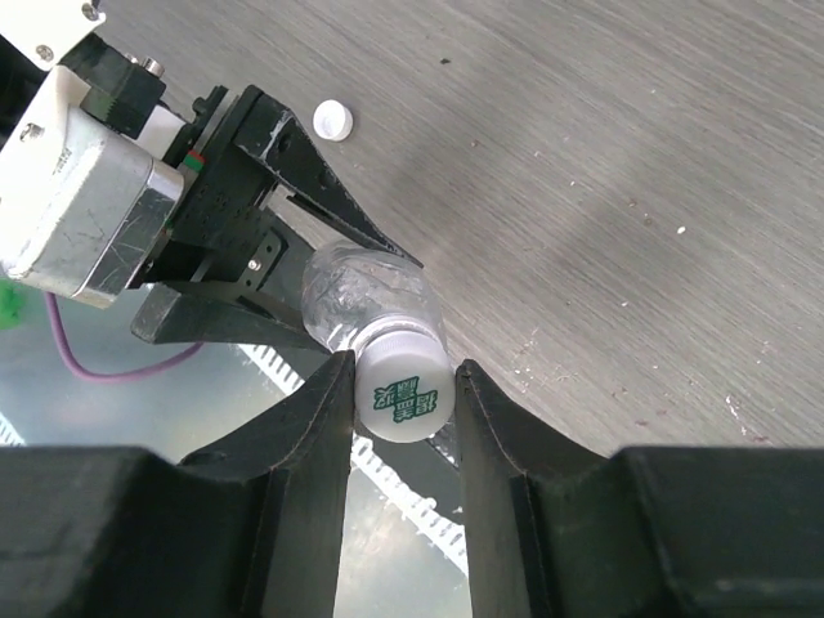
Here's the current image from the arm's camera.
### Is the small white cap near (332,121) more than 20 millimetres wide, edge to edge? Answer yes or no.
Yes.

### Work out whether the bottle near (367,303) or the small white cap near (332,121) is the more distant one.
small white cap

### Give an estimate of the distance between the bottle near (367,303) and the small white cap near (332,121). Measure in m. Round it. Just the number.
0.29

